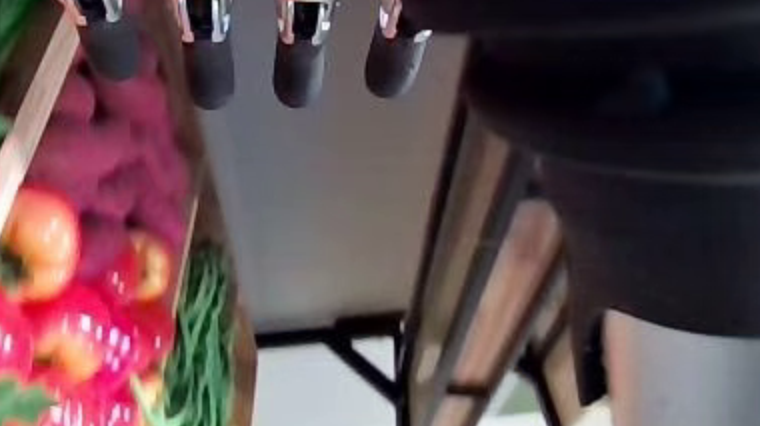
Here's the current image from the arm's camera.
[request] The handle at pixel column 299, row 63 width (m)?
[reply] 0.015 m.
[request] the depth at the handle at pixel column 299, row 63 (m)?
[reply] 0.180 m.
